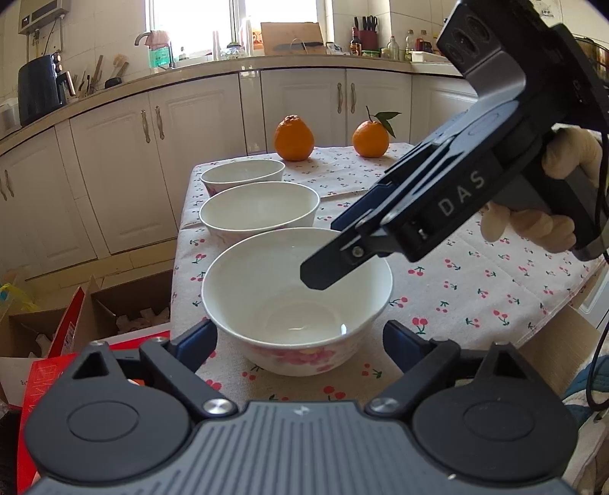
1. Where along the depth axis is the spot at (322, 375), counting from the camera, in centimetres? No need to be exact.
It's about 16 cm away.
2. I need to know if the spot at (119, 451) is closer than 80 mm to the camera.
Yes
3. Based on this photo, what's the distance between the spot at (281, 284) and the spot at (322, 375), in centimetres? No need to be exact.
It comes to 7 cm.
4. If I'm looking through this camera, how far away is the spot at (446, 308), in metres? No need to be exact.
About 0.20 m from the camera.
